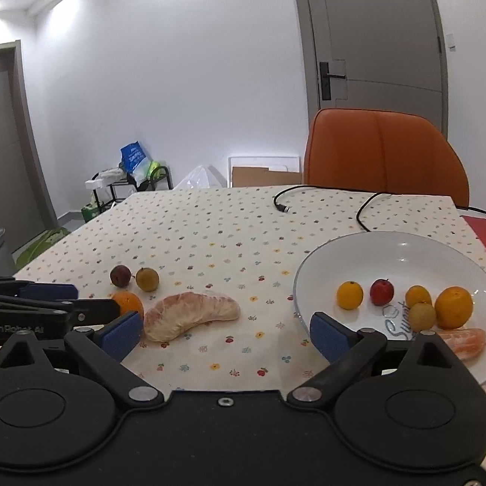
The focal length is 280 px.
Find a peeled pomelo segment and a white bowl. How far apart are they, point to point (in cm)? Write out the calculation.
Peeled pomelo segment: at (192, 315), depth ≈ 24.3 cm
White bowl: at (417, 258), depth ≈ 24.9 cm
Difference across the image ≈ 24.1 cm
Depth difference = 24.9 - 24.3 = 0.6 cm
Straight-line distance = √(difference across the image² + depth difference²) = √(24.1² + 0.6²) = 24.1 cm
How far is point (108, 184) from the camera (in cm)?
199.0
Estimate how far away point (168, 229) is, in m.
0.434
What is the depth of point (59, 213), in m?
2.545
